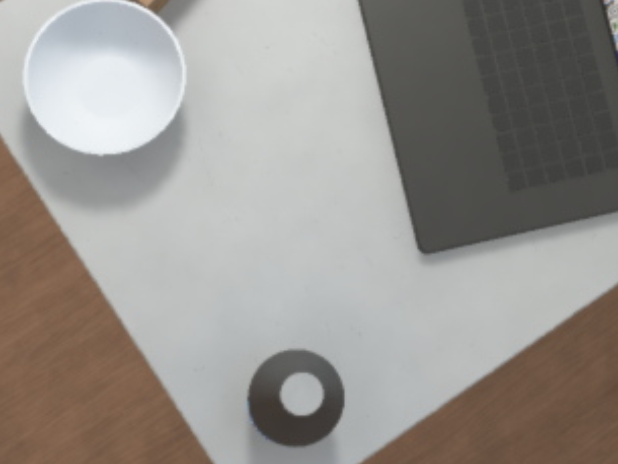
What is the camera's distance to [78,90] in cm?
137.1

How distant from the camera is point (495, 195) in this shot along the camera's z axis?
4.483 feet

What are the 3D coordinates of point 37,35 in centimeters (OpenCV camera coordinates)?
(-24.6, -17.8, 133.1)

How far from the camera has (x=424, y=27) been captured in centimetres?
138.5

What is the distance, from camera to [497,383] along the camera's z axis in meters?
2.286

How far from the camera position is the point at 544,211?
4.483 ft

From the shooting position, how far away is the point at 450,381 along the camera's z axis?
1353mm

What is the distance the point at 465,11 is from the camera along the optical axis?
4.554 feet

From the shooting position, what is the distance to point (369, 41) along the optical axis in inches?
54.42
